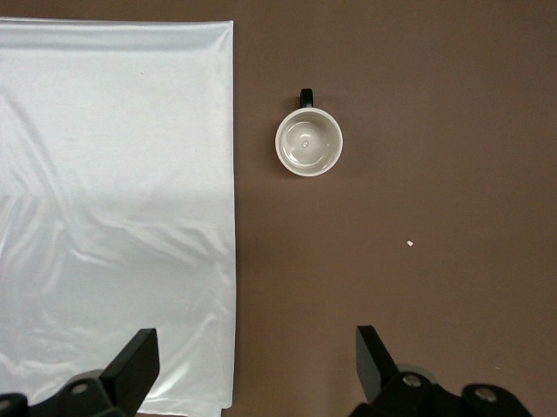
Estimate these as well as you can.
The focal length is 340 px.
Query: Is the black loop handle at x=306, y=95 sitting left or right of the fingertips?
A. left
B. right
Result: B
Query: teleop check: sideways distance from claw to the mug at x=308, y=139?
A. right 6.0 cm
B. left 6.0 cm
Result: A
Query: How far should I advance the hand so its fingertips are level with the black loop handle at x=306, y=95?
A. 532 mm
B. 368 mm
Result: B
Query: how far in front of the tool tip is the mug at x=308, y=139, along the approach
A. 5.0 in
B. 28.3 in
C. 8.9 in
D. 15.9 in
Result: D
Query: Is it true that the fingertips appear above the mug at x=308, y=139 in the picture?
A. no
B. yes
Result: A
